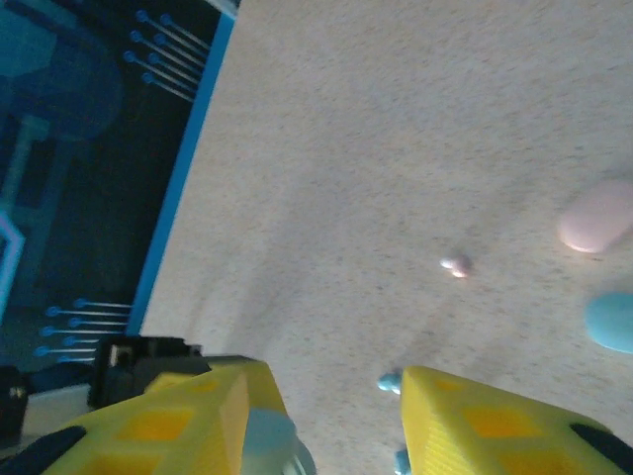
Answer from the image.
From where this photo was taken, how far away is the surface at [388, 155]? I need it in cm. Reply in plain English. About 44.4 centimetres.
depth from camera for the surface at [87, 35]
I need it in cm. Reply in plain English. I'd say 62.3 centimetres.
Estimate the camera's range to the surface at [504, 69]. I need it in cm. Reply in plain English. Somewhere near 37.7 centimetres.
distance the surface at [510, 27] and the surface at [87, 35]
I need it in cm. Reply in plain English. About 62.8 centimetres, straight-line.
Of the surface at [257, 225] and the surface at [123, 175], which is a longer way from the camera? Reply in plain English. That would be the surface at [123, 175].
